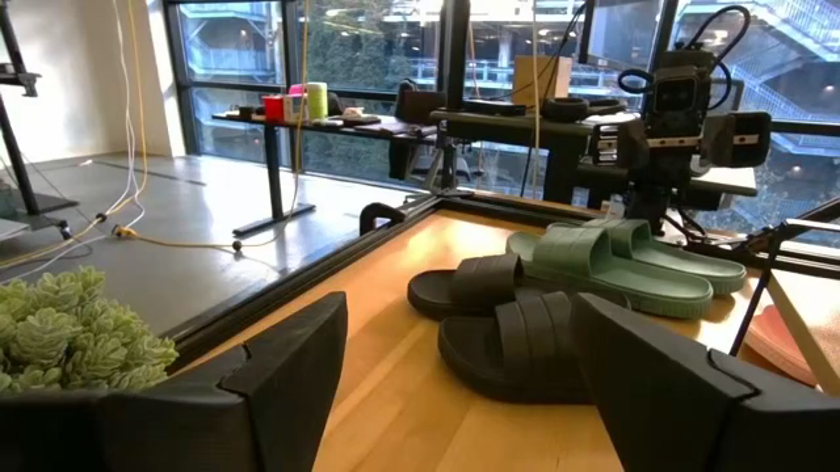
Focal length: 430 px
[request] Drag the plant horizontally toward the nearest side edge of the frame. Which of its sides is at the front, left or right?
[reply] left
[request] Would the NumPy slice img[:, :img.shape[1] // 2] include the plant?
[reply] yes
